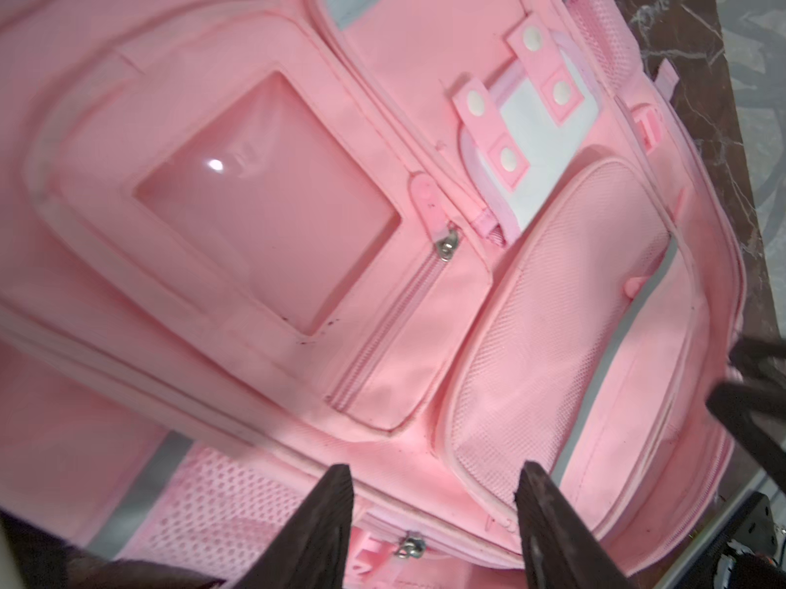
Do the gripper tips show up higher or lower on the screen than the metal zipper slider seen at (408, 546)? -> Higher.
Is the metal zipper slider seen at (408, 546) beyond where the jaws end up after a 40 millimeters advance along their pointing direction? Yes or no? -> No.
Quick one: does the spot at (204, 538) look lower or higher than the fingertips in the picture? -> Lower.
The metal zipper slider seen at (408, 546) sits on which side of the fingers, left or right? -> Left.
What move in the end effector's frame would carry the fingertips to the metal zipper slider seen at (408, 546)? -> 12 millimeters left, 81 millimeters down, 26 millimeters forward.
